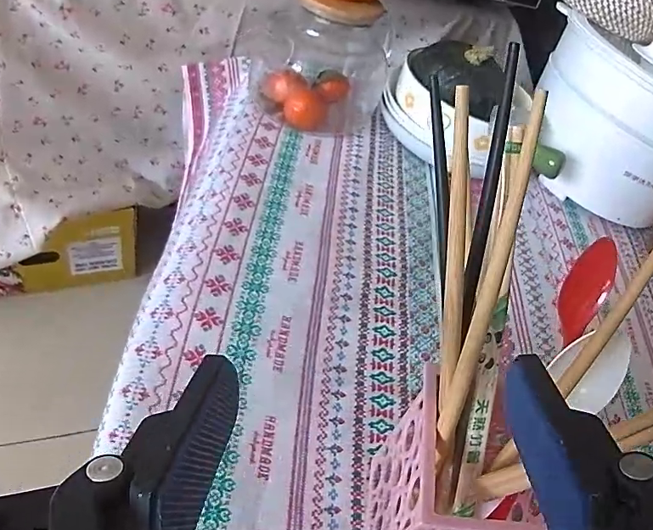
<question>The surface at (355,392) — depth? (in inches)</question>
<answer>Looks like 12.8 in.</answer>
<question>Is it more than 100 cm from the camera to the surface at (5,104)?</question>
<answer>no</answer>
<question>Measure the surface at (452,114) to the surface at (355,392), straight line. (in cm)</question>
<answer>About 27.5 cm, straight-line.</answer>
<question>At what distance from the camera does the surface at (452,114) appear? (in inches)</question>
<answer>The camera is 18.0 in from the surface at (452,114).</answer>
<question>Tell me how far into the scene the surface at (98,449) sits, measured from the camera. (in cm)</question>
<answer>It's roughly 26.0 cm from the lens.</answer>
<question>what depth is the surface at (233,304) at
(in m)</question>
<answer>That's 0.342 m.</answer>
